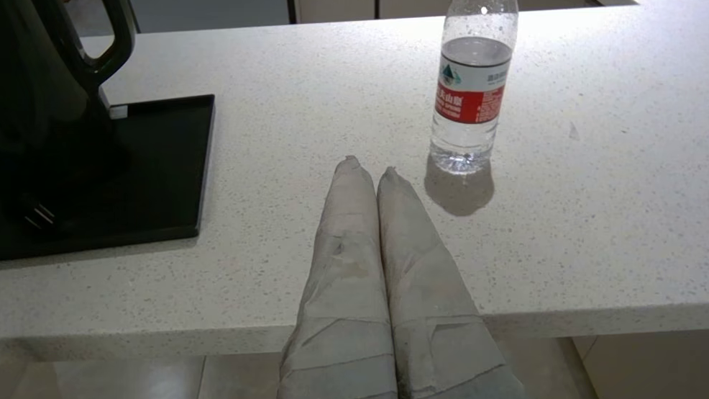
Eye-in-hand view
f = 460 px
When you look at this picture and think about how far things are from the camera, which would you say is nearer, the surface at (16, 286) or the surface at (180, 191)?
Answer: The surface at (16, 286).
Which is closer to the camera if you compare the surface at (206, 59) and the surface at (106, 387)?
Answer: The surface at (206, 59).
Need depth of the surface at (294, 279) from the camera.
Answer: Approx. 14.7 inches.
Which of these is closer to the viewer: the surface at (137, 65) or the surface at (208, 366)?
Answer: The surface at (137, 65).
